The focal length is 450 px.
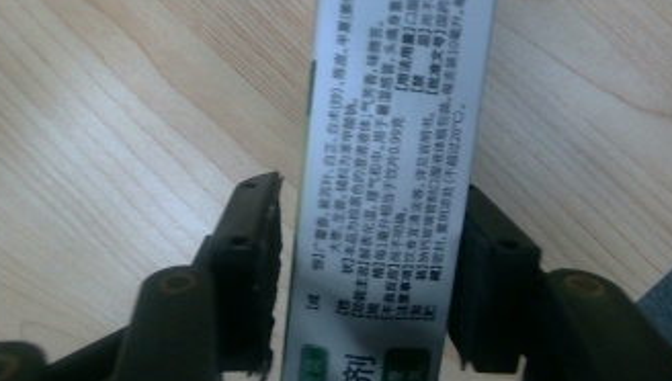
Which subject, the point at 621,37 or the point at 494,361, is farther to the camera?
the point at 621,37

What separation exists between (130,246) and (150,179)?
0.028m

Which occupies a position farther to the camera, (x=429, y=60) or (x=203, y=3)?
(x=203, y=3)

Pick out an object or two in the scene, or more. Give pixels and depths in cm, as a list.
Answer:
- box [398, 68]: 7.0 cm

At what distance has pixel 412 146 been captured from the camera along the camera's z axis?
0.073 meters

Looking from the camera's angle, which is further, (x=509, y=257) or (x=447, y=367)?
(x=447, y=367)

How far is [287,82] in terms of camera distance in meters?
0.161

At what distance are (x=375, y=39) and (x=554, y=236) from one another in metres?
0.137

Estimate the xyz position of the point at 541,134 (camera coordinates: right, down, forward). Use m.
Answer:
(0.076, -0.021, 0.169)

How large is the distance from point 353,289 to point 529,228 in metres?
0.120

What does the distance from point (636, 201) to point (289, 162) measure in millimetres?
131

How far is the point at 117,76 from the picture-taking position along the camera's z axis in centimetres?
15.7

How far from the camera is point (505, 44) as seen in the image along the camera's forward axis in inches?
6.43

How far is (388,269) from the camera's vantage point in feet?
0.250

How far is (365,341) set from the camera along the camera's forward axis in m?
0.077

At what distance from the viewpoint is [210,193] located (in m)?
0.165

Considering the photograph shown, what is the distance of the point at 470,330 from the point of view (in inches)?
3.17

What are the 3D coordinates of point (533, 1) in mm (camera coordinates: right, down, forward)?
(70, -67, 162)
